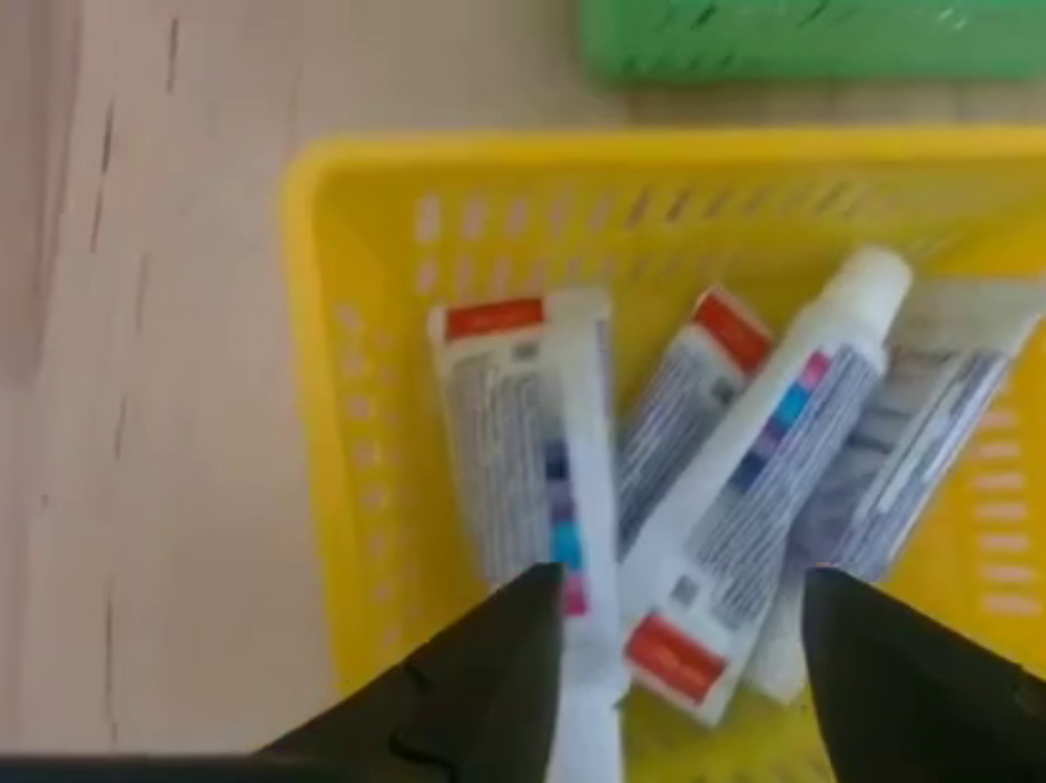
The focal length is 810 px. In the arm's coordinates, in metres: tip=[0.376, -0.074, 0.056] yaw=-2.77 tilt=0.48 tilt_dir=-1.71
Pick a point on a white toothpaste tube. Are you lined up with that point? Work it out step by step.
White toothpaste tube: pixel (698, 575)
Where the gripper would land: (627, 569)
Gap right in the picture: about 0.014 m
Gap up in the picture: about -0.002 m
Picture right, in the arm's axes = (cos(yaw), sin(yaw)) = (cos(-2.77), sin(-2.77)) = (-0.932, -0.363)
Picture up, in the arm's axes = (-sin(yaw), cos(yaw)) = (0.363, -0.932)
Move = gap right * picture right + gap up * picture up = 0.014 * (-0.932, -0.363) + (-0.002) * (0.363, -0.932) = (-0.014, -0.003) m
New position = tip + move = (0.376, -0.074) + (-0.014, -0.003) = (0.362, -0.077) m
Distance to move = sqrt((-0.014)^2 + (-0.003)^2) = 0.014 m
Lined up (within 0.02 m)? 0.014 < 0.02, so yes
